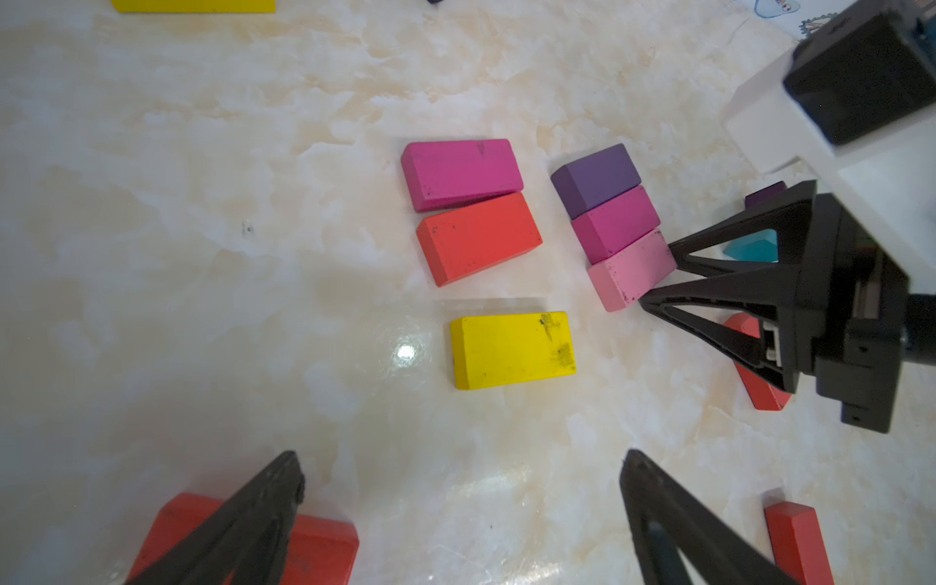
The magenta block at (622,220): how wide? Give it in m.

0.03

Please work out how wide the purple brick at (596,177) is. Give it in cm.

3

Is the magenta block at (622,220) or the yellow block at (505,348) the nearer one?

yellow block

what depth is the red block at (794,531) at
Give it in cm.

20

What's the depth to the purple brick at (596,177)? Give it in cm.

20

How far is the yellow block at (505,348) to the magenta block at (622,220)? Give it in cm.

11

